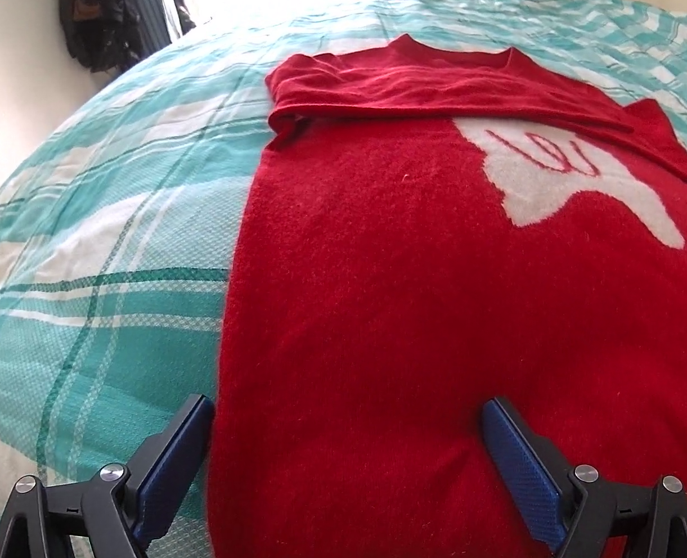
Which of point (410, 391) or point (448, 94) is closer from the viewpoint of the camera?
point (410, 391)

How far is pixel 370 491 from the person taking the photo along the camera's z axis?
0.08 m

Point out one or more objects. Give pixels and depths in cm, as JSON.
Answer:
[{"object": "red knit sweater", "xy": [463, 315], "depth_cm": 11.0}]

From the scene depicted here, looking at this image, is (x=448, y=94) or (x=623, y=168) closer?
(x=623, y=168)

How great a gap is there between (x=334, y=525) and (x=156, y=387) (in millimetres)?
77

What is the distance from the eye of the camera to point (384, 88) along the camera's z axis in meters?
0.24

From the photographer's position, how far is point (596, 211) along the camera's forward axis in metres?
0.13

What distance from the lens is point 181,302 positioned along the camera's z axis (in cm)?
12.9

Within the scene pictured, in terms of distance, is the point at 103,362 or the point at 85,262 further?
the point at 85,262

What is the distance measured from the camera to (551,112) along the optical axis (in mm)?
207

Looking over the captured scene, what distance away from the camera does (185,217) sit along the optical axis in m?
0.17

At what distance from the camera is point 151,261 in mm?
147

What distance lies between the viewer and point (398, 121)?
8.09 inches

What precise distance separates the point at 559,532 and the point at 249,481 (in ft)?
0.27

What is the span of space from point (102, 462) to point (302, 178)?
154 millimetres

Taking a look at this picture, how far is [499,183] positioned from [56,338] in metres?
0.23

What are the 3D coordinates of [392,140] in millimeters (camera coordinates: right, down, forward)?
(28, -80, 188)

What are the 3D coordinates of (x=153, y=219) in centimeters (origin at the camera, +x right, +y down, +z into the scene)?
(-10.5, -3.4, 17.0)
